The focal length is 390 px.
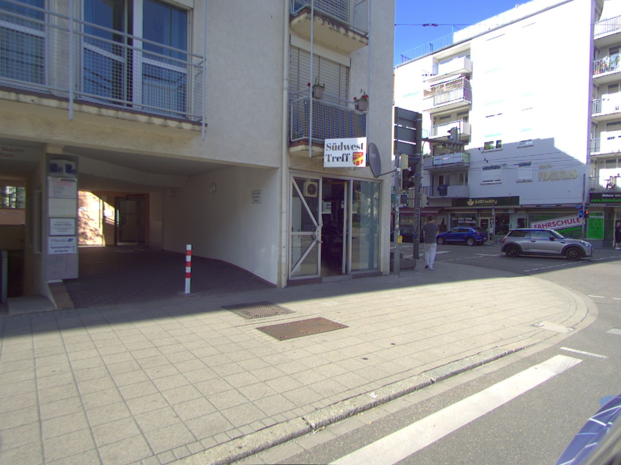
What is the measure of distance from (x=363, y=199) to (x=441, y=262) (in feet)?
21.1

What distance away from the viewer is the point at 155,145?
6775 mm

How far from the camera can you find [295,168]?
8.92 metres

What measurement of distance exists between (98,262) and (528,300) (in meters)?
10.1

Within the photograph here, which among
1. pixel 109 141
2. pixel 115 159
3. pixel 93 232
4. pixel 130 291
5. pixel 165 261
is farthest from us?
pixel 93 232

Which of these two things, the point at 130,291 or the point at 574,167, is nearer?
the point at 130,291

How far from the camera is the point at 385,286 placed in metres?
9.01

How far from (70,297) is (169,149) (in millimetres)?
3030

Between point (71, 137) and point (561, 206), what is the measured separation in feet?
115

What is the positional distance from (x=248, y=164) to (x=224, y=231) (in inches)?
112

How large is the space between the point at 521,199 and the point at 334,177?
90.4 feet

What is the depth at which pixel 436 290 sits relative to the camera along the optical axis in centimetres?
879

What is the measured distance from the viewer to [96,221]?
16856 mm

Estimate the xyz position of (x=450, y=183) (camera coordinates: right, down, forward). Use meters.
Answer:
(13.52, -4.64, 38.03)

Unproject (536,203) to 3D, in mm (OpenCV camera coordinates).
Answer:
(18056, -2246, 31747)

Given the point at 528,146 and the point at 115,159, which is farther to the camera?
the point at 528,146

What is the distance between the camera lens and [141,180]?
458 inches

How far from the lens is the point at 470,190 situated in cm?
3572

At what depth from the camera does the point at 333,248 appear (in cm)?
1253

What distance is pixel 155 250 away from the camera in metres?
14.3

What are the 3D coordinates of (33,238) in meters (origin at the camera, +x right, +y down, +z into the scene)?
(-17.38, 0.37, 23.34)

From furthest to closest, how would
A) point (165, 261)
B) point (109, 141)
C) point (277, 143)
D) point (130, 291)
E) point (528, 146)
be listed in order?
point (528, 146) → point (165, 261) → point (277, 143) → point (130, 291) → point (109, 141)

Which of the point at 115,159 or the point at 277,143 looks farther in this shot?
the point at 115,159
